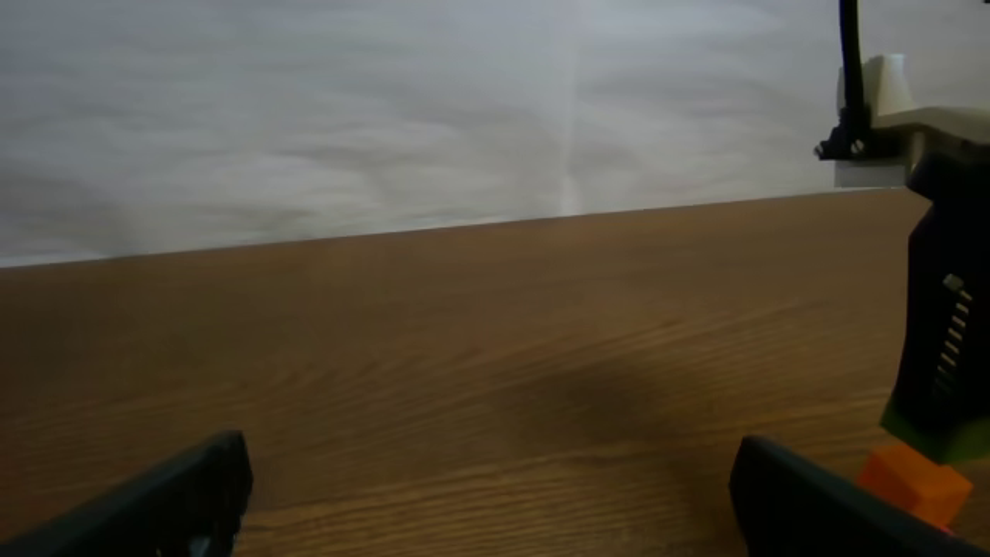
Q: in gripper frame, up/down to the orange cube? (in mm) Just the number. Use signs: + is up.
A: -102
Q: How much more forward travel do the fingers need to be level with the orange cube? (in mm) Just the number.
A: 95
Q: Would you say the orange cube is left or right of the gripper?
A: right
